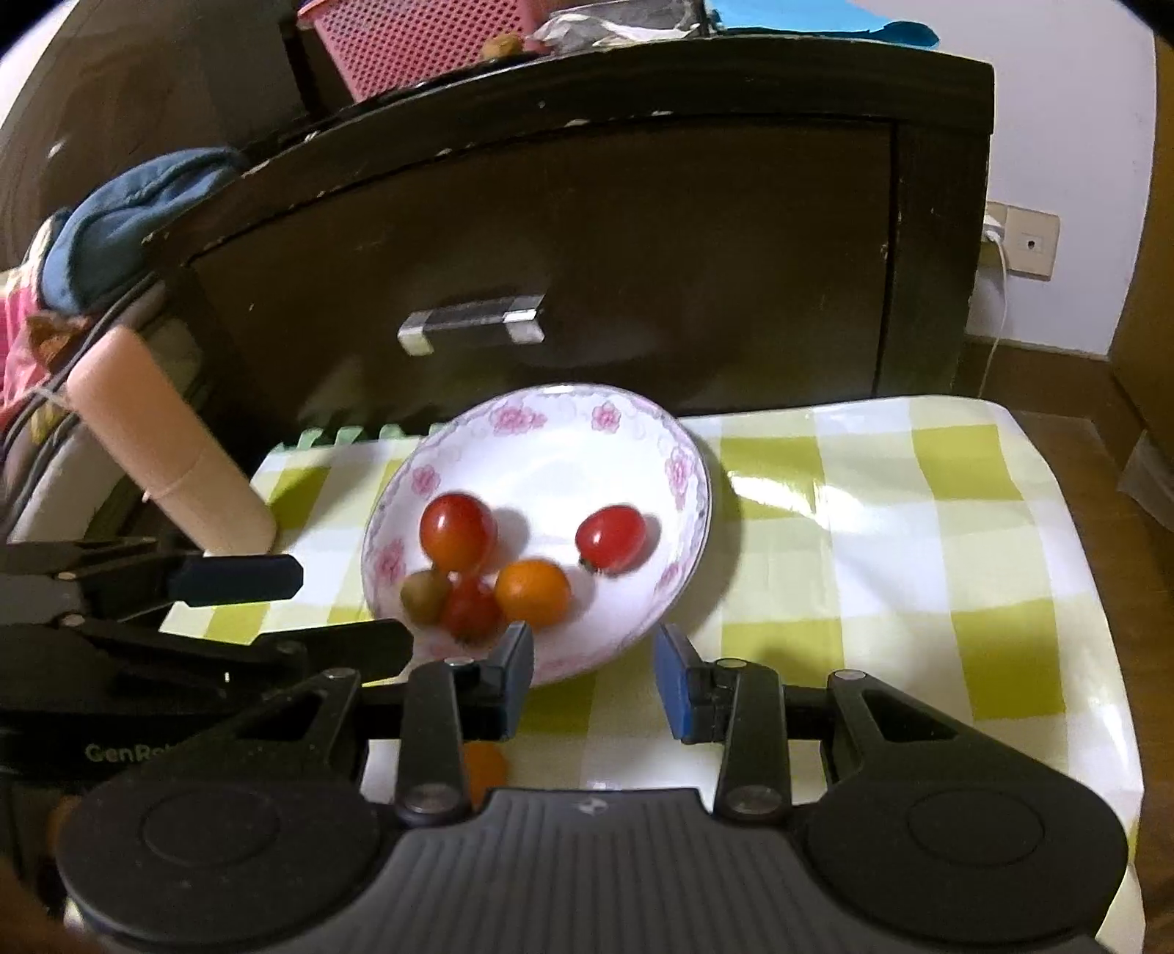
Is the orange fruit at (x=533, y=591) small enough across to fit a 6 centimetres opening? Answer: yes
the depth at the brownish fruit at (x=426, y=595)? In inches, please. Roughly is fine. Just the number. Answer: 10
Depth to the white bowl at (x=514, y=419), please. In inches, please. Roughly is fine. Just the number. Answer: 13
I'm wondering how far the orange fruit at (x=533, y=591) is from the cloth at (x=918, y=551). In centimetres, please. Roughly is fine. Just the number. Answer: 19
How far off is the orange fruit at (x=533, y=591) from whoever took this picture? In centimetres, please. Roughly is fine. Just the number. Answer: 25
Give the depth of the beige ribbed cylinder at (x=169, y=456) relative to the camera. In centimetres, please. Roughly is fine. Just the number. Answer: 26
